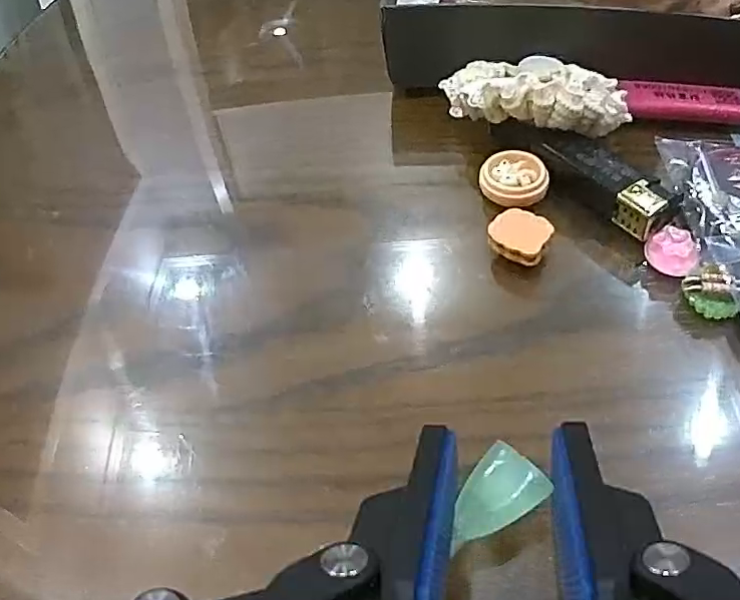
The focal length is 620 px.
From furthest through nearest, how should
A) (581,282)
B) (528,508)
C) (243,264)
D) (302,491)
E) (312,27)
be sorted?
(312,27)
(243,264)
(581,282)
(302,491)
(528,508)

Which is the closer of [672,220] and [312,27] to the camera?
[672,220]

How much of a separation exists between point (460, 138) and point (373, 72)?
0.235ft

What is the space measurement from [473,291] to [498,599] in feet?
0.307

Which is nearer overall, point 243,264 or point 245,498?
point 245,498

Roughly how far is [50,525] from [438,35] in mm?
228

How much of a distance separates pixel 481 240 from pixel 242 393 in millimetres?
91

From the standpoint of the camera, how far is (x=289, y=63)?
0.986 ft

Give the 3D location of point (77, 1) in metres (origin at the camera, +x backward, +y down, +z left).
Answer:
(-0.446, -0.247, 0.267)

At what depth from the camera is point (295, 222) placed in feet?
0.719

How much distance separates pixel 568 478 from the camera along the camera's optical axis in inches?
3.85

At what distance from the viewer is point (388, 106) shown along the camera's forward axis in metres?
0.260

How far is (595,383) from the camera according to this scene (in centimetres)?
16.1

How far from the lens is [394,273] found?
19.7 centimetres

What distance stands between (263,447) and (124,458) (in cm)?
4.4

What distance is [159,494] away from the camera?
15.9 cm

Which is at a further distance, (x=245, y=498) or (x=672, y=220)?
(x=672, y=220)

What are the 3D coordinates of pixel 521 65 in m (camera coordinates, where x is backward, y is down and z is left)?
(-0.236, -0.097, -0.060)

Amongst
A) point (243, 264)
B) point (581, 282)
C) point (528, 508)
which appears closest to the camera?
point (528, 508)

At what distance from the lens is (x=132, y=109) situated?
295 millimetres

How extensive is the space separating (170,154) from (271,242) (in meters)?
0.084

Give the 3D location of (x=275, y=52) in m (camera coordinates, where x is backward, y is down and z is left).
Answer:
(-0.310, -0.130, 0.055)

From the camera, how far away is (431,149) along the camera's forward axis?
237 millimetres
